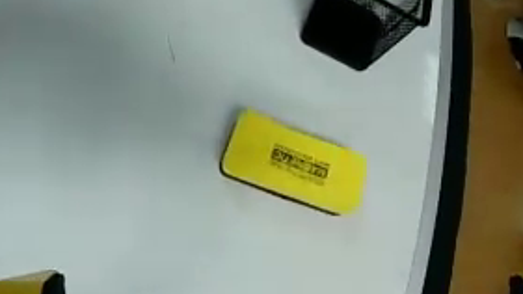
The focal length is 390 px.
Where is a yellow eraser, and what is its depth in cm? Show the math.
Pixel: (270, 157)
Edges: (231, 140), (361, 190)
Span in pixels = √((361 - 231)² + (190 - 140)²) = 139 px
True span ≈ 10.9 cm
Depth = focal length · true span / span in pixels = 390 · 10.9 / 139 = 30.6 cm
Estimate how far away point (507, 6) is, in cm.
184.2
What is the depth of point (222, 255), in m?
0.275
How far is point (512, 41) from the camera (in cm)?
173.3
